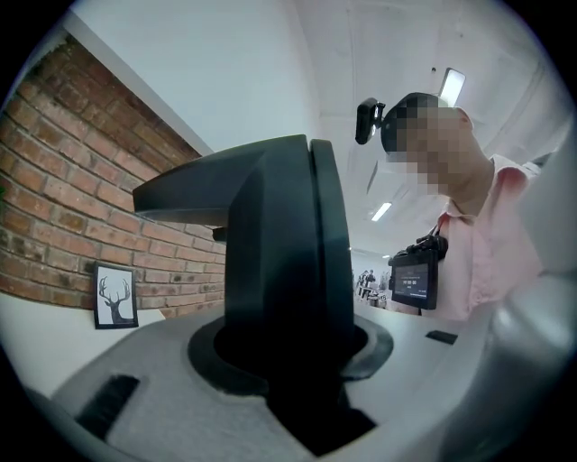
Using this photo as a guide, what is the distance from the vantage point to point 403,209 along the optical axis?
8.994 feet

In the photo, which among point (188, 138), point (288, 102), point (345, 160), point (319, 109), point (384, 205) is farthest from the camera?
point (384, 205)

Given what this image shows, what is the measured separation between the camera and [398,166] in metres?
1.784

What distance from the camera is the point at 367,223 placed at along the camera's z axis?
152.95 inches

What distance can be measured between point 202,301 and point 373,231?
15.233 feet

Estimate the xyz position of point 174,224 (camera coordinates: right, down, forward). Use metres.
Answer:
(-0.468, -0.018, 0.457)

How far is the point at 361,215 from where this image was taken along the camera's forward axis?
3718 mm

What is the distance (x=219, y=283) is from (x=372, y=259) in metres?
5.137

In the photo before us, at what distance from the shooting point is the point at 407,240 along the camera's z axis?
342.4cm

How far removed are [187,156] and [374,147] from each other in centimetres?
245.9

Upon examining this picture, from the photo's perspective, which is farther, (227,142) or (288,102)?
(288,102)

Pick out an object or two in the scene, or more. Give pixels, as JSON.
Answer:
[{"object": "telephone", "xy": [284, 270]}]

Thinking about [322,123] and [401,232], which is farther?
[401,232]

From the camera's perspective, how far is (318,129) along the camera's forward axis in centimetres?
164.3

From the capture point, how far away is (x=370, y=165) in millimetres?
2206

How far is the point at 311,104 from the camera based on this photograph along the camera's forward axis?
1.174 meters

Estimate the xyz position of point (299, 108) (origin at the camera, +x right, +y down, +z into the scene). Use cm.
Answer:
(8.9, -103.3, 94.3)

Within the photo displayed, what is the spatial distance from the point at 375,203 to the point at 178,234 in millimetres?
3678
